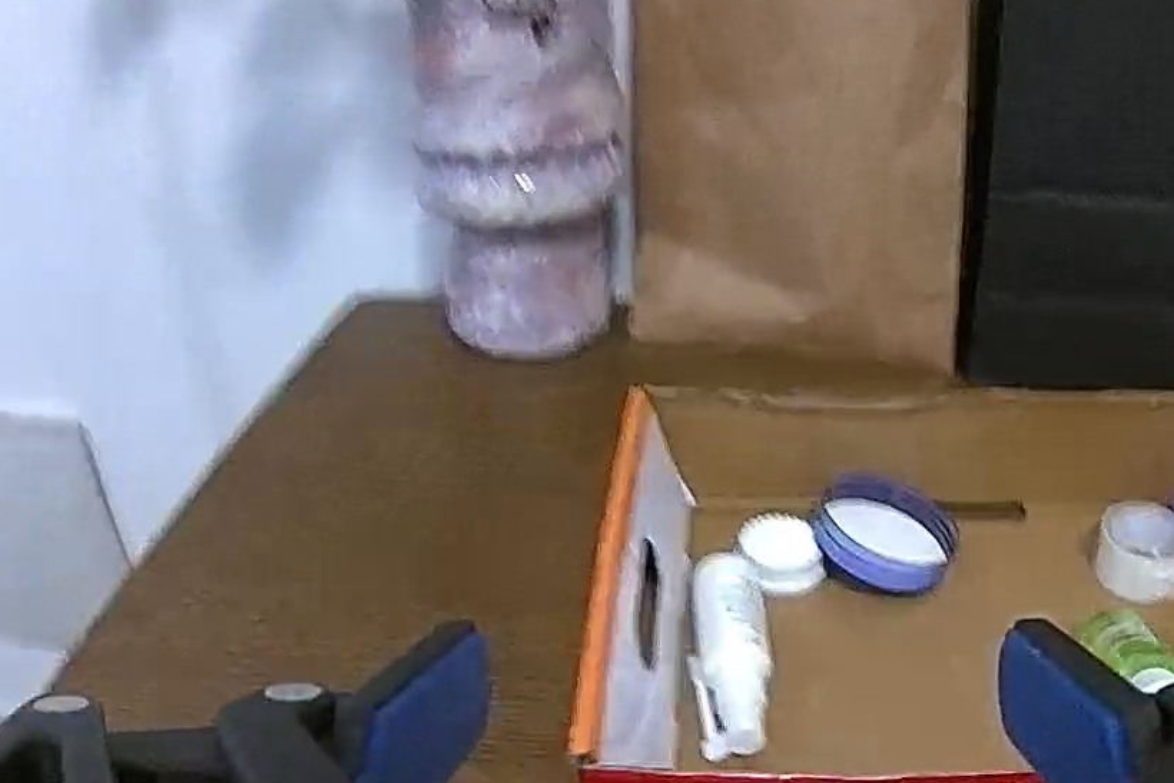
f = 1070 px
> i need the depth for the white bottle at (725, 593)
0.435 m.
> What width must the gripper clear to close on the purple-rimmed lid at (884, 534)?
0.068 m.
> What's the camera's distance to the brown paper bag at (796, 63)?
0.619 m.
